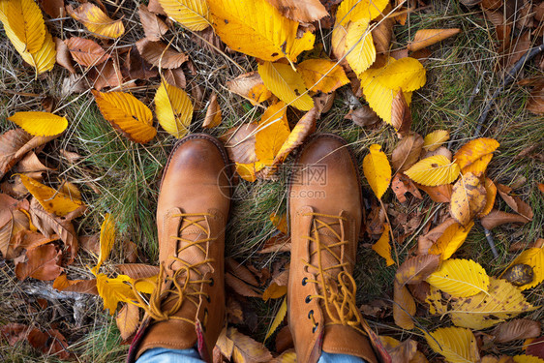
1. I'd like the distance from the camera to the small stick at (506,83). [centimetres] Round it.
The z-distance from the camera to the small stick at (506,83) is 57 centimetres.
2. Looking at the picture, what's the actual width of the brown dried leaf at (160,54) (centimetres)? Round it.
Width-wise, the brown dried leaf at (160,54) comes in at 3 centimetres.
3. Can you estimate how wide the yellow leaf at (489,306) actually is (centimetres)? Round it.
Side to side, the width of the yellow leaf at (489,306) is about 7 centimetres.
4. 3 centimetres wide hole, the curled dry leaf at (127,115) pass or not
no
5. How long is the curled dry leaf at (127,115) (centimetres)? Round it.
The object referred to as the curled dry leaf at (127,115) is roughly 11 centimetres long.
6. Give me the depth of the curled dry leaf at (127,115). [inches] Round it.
From where the picture was taken, the curled dry leaf at (127,115) is about 22 inches away.
